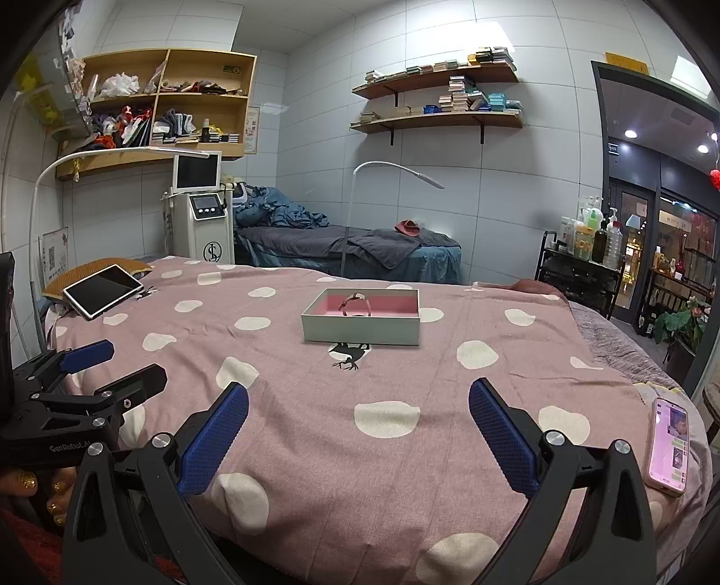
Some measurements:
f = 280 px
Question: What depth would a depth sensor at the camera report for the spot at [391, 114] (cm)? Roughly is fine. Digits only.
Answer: 156

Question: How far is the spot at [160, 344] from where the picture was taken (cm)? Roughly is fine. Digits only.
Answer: 38

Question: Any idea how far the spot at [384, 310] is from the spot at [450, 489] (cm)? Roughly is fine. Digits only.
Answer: 42

